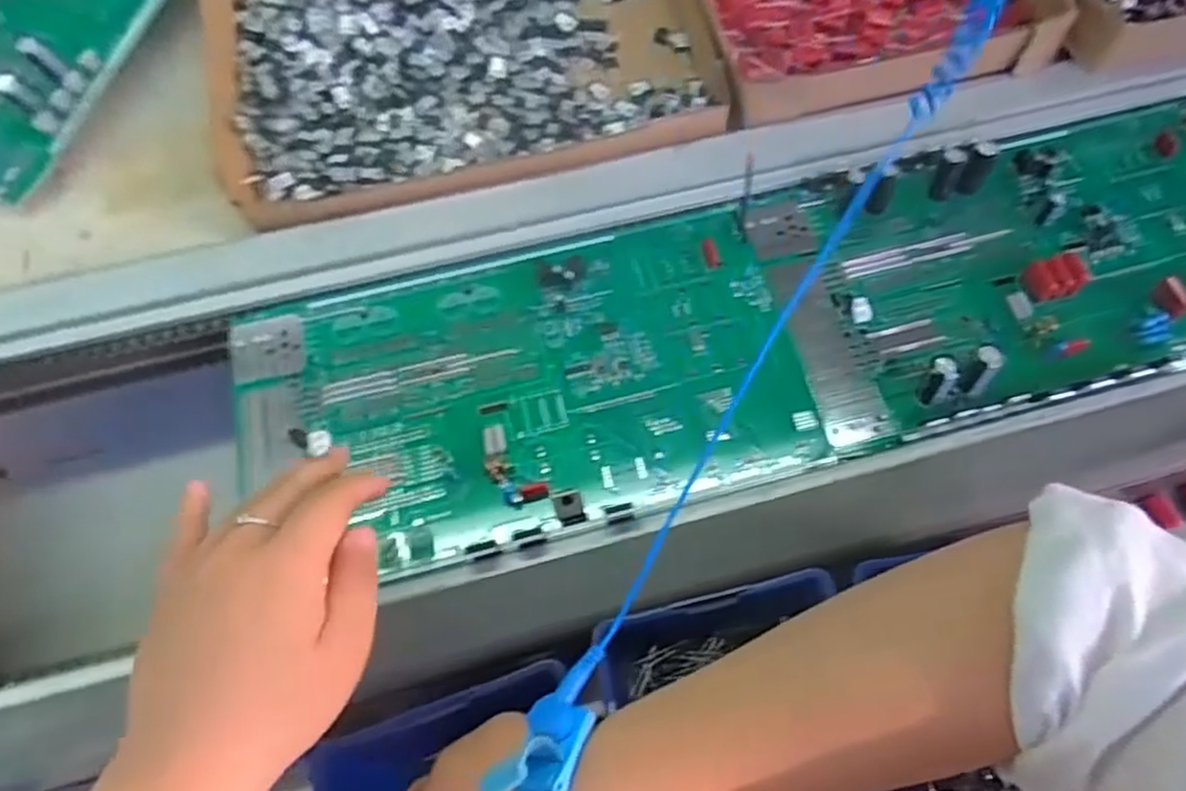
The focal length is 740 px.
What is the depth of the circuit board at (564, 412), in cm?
41.4
